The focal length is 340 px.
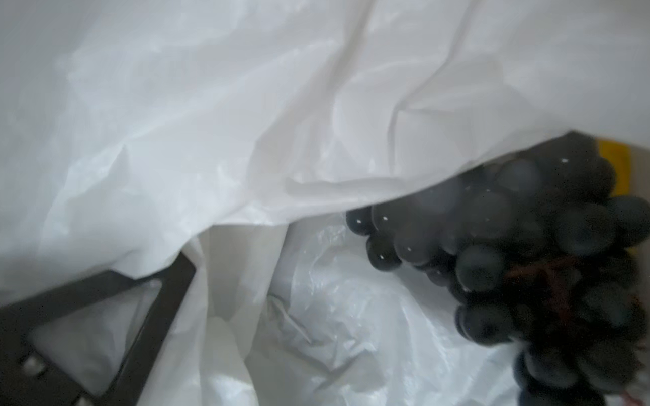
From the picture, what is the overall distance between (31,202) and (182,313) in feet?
0.201

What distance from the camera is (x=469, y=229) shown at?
0.122 metres

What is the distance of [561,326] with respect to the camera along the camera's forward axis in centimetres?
11.6

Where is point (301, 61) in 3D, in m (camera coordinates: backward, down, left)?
(-0.083, -0.031, 0.005)

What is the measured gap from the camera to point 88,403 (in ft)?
0.395

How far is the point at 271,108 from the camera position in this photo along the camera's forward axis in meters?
0.088

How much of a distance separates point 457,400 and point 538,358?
2.49 inches

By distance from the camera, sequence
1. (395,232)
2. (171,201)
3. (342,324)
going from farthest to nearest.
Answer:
1. (342,324)
2. (395,232)
3. (171,201)

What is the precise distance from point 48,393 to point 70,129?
0.081 metres

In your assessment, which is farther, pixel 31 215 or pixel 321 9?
pixel 31 215

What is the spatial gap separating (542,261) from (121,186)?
0.476ft

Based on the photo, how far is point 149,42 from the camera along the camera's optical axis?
0.285ft

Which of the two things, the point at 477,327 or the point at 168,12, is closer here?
the point at 168,12

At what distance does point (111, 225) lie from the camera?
110 mm

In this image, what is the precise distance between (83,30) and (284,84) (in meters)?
0.048

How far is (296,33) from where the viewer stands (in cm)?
8.1

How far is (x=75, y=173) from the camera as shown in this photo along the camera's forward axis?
0.347ft

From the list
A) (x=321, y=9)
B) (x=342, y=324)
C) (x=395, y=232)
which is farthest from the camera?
(x=342, y=324)

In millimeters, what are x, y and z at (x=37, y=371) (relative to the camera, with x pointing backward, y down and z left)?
(-115, 52, 93)

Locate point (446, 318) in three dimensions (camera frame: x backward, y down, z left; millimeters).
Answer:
(-173, 59, -66)

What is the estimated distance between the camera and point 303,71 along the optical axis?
83 millimetres

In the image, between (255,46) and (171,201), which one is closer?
(255,46)
